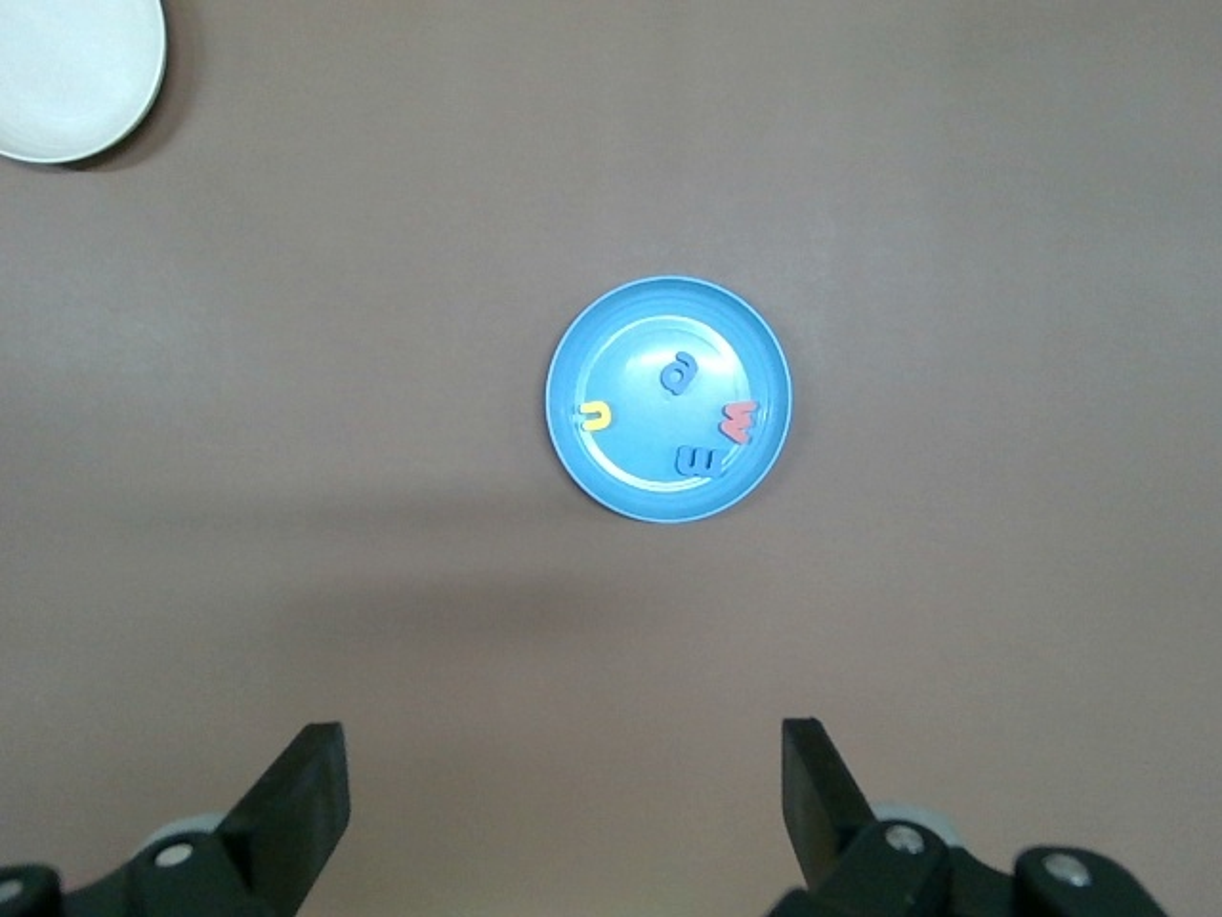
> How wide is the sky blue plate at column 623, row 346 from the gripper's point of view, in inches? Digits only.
7.9
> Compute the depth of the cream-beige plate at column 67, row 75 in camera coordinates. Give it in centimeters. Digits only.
58.5
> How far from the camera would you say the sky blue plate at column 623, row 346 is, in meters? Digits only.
0.606
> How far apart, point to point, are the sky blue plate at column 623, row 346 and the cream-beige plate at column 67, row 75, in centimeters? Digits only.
49.3
